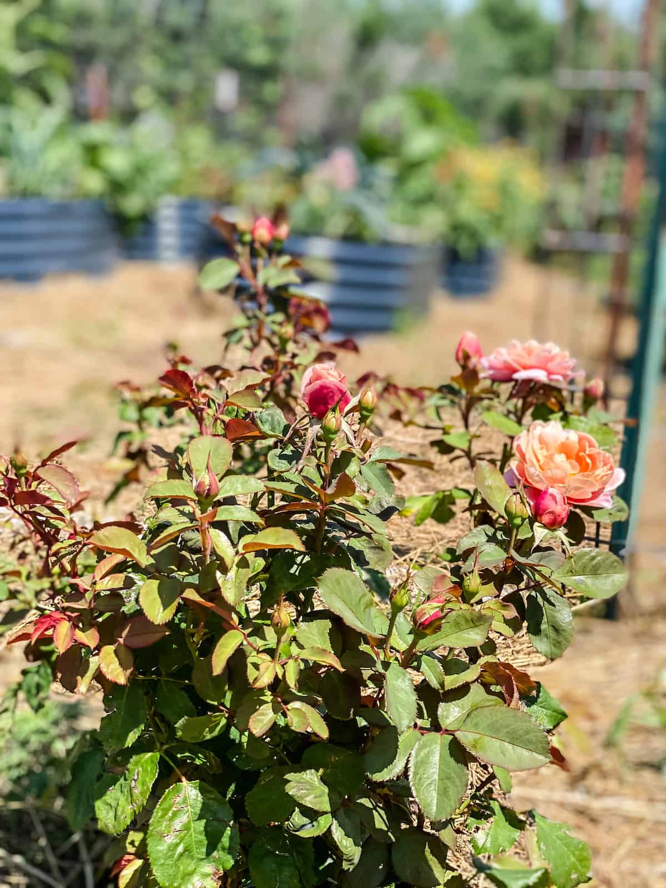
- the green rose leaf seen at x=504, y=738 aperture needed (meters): 0.04
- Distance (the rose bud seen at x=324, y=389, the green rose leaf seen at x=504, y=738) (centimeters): 28
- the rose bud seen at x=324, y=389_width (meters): 0.04
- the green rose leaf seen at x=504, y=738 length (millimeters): 68
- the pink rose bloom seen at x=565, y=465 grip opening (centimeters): 8
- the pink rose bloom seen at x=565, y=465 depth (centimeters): 104
